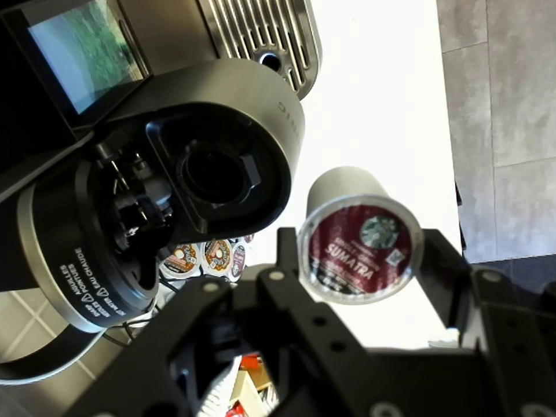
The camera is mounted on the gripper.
How much distance separates the camera from the spot at pixel 0,361?

56.3 cm

Depth to the spot at pixel 333,99, please.

57.4 cm

dist the spot at pixel 0,361 to the spot at pixel 179,186?

43.3 cm

Which has more distance from the camera: the spot at pixel 179,186 or the spot at pixel 164,282?

the spot at pixel 164,282

Which one is closer to the lens, the spot at pixel 264,269 or the spot at pixel 554,213, in this image?

the spot at pixel 264,269

How far does the spot at pixel 443,297 lie from the point of view of this shot?

14.0 cm

